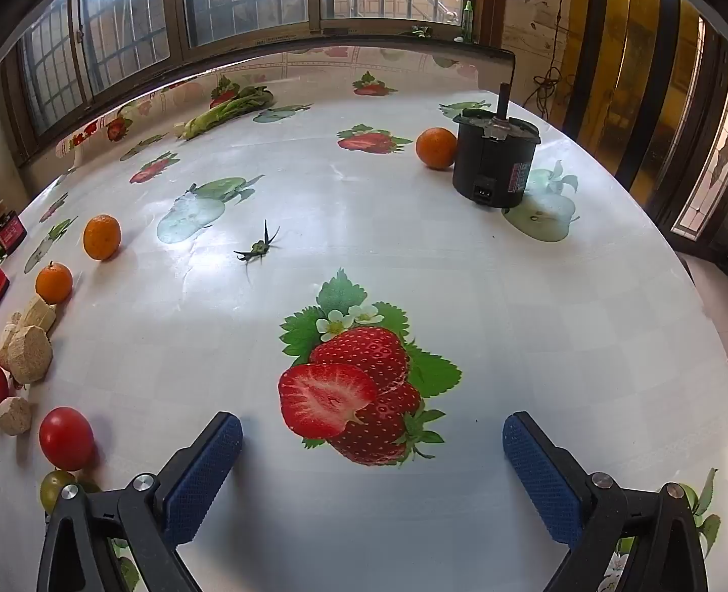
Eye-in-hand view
Prompt: What's the z-distance of point <525, 254> from the camera? In millimeters, please. Roughly is fine. Tell me briefly.
Response: It's 173 millimeters away.

Prompt: Guess how far point <214, 371> is from the lens. In millimeters, please. Roughly is fine. Tell me briefly.
Response: Close to 125 millimeters.

Prompt: Tell me how far into the scene point <329, 255> sits, measured from the camera. In millimeters, please. Roughly is fine. Tell me briefly.
Response: It's roughly 171 millimeters from the lens.

